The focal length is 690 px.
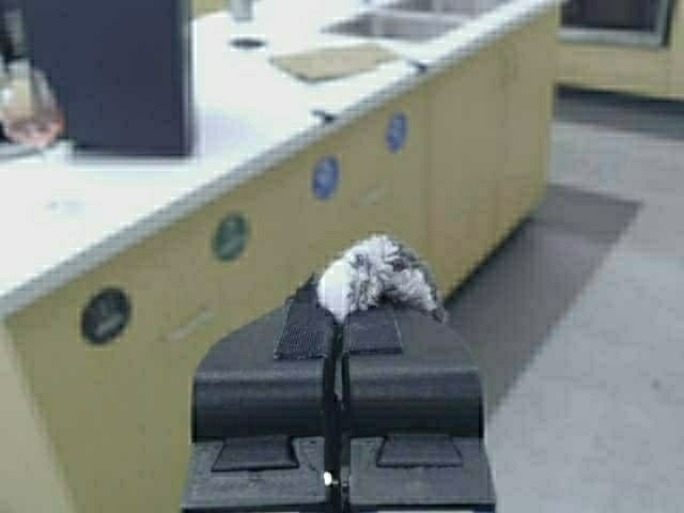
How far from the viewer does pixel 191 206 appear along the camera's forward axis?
3.671 feet

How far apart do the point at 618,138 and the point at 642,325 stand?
57.25 inches

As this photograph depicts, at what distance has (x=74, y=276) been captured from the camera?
38.88 inches

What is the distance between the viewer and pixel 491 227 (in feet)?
7.779

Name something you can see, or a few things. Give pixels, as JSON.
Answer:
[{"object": "cloth", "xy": [381, 276]}]

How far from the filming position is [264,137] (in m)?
1.280

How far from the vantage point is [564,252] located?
7.978ft

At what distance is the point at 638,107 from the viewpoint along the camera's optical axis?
356.4 centimetres

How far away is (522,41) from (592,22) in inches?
65.88

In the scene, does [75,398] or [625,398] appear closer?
[75,398]

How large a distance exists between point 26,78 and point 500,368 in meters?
1.414

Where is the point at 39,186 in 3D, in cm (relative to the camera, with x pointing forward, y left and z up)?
(115.0, 56.1, 9.4)

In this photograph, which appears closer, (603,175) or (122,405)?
(122,405)

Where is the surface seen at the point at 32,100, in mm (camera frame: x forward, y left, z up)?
(959, 477, 198)

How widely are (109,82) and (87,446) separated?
59.6 centimetres

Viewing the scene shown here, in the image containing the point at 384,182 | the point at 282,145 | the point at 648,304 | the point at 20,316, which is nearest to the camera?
the point at 20,316

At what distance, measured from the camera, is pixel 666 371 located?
1.876m

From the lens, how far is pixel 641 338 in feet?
6.577
